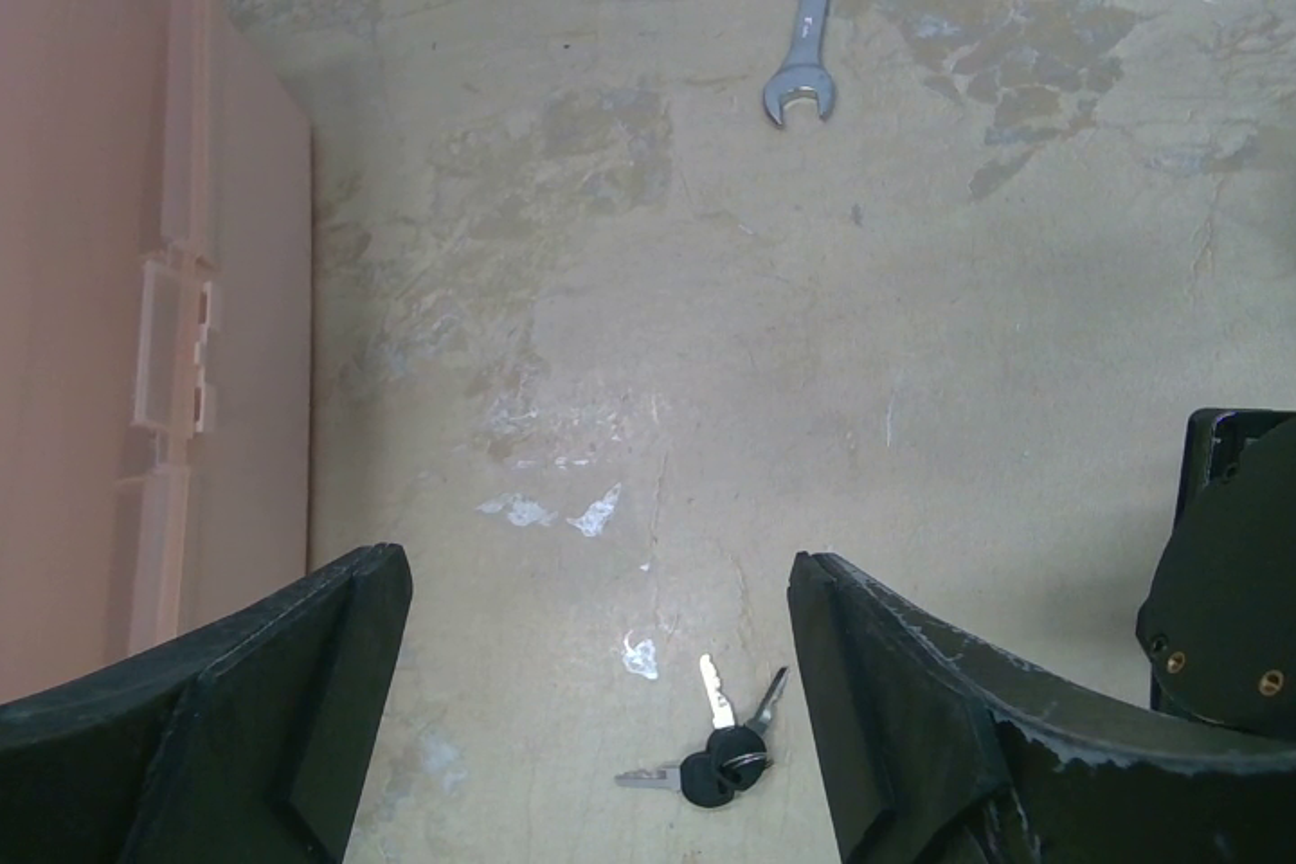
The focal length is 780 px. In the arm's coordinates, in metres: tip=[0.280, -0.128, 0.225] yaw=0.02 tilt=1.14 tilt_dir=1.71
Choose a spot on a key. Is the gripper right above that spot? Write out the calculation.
Key: at (692, 778)
Where the gripper would land: (741, 621)
Gap right in the image ≈ -0.022 m
Gap up in the image ≈ -0.066 m
Image right, in the arm's axes = (cos(yaw), sin(yaw)) = (cos(0.02), sin(0.02)) = (1.000, 0.020)
Image up, in the arm's axes = (-sin(yaw), cos(yaw)) = (-0.020, 1.000)
Move = gap right × image right + gap up × image up = -0.022 × (1.000, 0.020) + (-0.066) × (-0.020, 1.000) = (-0.021, -0.066) m
Target = tip + move = (0.280, -0.128) + (-0.021, -0.066) = (0.259, -0.194) m
Distance to move = √((-0.021)² + (-0.066)²) = 0.069 m
Lined up (within 0.02 m)? 0.069 ≥ 0.02, so no
